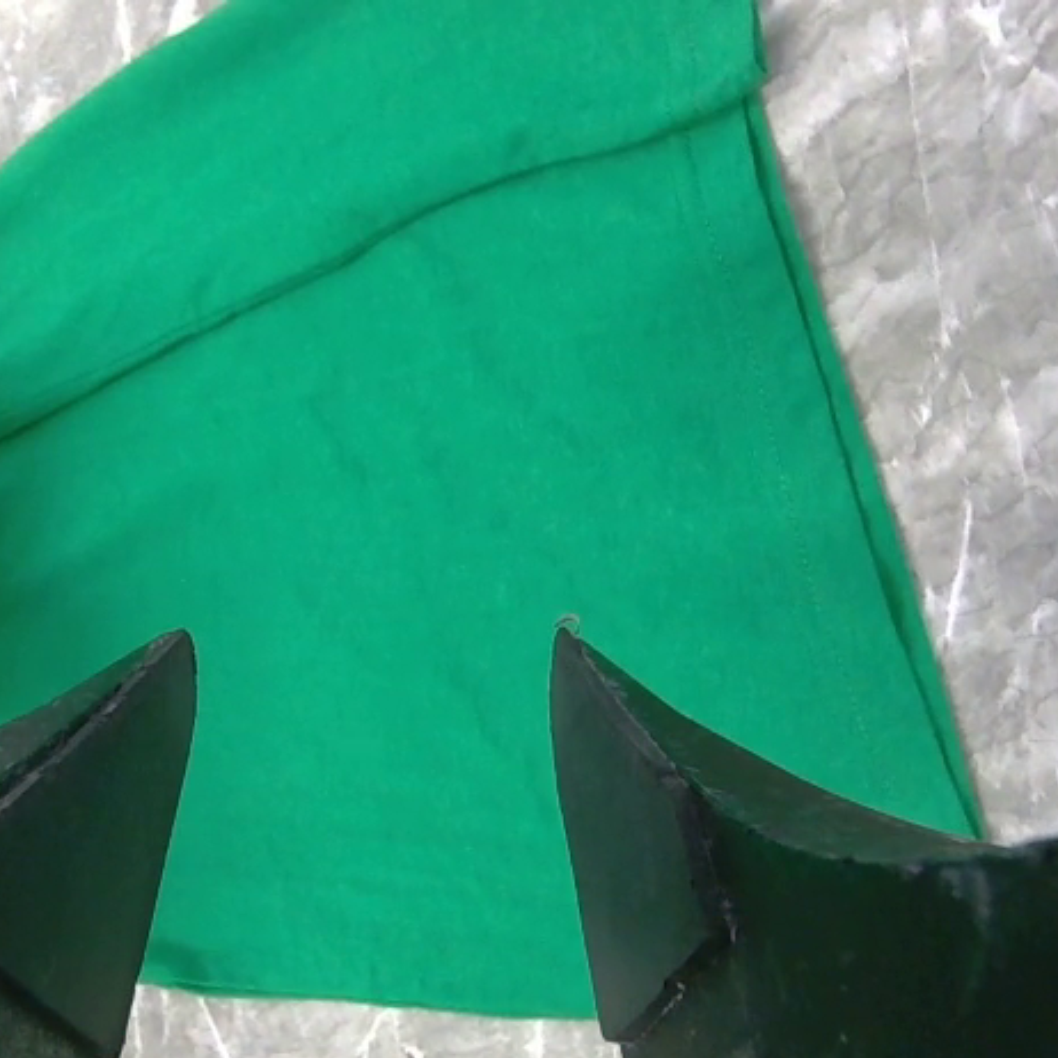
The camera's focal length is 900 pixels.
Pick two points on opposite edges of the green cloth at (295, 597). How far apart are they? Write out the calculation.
True size ≈ 33.7 cm
Edges: (144, 57), (409, 1003)
Apparent size = √((409 - 144)² + (1003 - 57)²) = 982 px
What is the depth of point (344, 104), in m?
0.276
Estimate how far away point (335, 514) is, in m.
0.296
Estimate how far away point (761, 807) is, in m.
0.078
